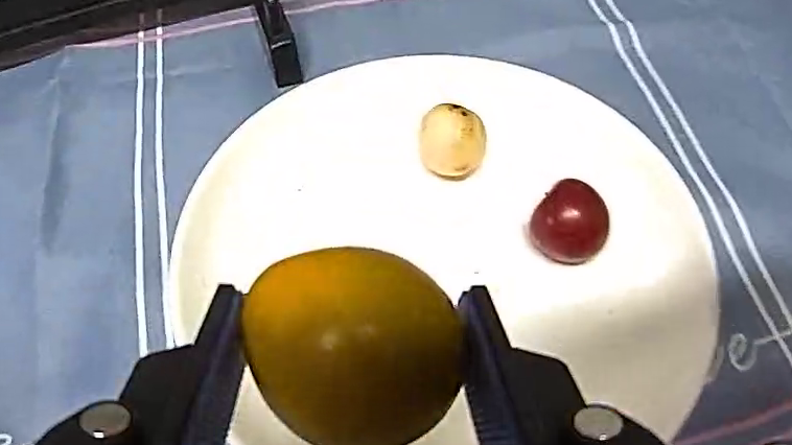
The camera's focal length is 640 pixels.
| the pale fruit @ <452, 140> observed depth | 323 millimeters |
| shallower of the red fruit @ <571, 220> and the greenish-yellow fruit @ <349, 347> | The greenish-yellow fruit |
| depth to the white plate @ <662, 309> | 275 millimeters |
